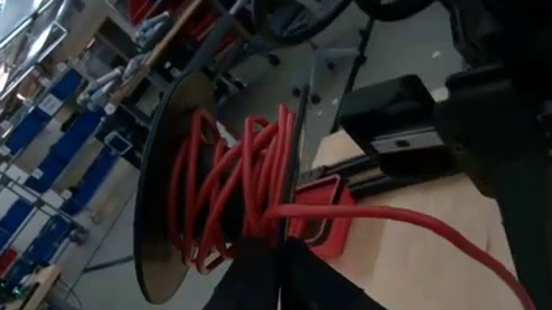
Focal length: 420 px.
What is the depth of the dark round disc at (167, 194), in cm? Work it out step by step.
Physical size ≈ 6.7 cm
Edge pixels: (149, 301), (188, 73)
Size in the image = sqrt((188 - 149)^2 + (301 - 73)^2) = 231 px
Distance = focal length * physical size / size in the image = 420 * 6.7 / 231 = 12.2 cm
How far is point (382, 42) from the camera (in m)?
2.83
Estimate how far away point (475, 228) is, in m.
0.44
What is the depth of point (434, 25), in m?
2.46
